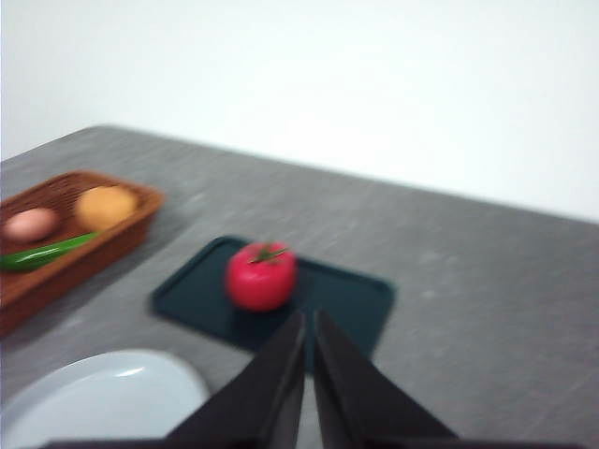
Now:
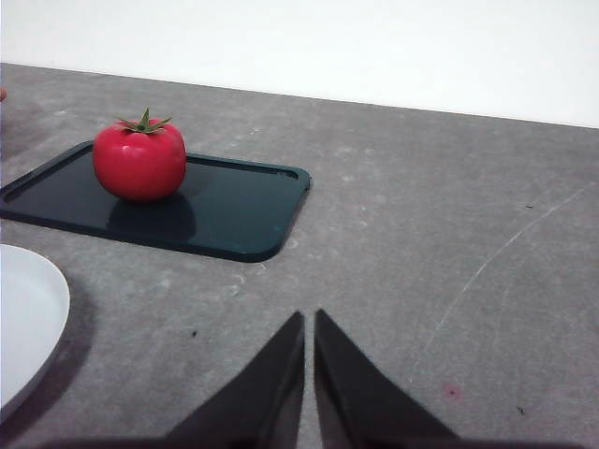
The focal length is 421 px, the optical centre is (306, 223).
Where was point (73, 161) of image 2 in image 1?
[208, 257]
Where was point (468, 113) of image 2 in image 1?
[559, 214]
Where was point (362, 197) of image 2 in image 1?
[440, 320]
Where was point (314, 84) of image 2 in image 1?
[407, 174]
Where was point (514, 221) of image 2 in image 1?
[581, 364]
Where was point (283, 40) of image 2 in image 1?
[382, 136]
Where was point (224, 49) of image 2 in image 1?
[329, 138]
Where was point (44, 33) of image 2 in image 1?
[184, 113]
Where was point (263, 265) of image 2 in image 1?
hidden
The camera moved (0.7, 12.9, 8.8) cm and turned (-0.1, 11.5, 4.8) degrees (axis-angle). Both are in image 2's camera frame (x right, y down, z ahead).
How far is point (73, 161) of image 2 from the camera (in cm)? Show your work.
Match in image 1: (208, 257)
Lens distortion: small
Without the rotation = (208, 257) rotated by (0.1, -11.5, -4.8) degrees = (117, 271)
Shift in y = 271 - 161 = 110 px
Pixels from centre = 271 - 223 = 48 px
Depth = (focal length · move down - pixels from centre · move ahead) / shift = (421 · 12.9 - 48 · 8.8) / 110 = (5430.9 - 422.4) / 110 = 5008.5 / 110 = 45.5 cm
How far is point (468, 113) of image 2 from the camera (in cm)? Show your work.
Match in image 1: (559, 214)
Lens distortion: small
Without the rotation = (559, 214) rotated by (0.1, -11.5, -4.8) degrees = (454, 198)
Shift in y = 198 - 113 = 85 px
Pixels from centre = 198 - 223 = -25 px
Depth = (focal length · move down - pixels from centre · move ahead) / shift = (421 · 12.9 - (-25) · 8.8) / 85 = (5430.9 - (-220)) / 85 = 5650.9 / 85 = 66.5 cm
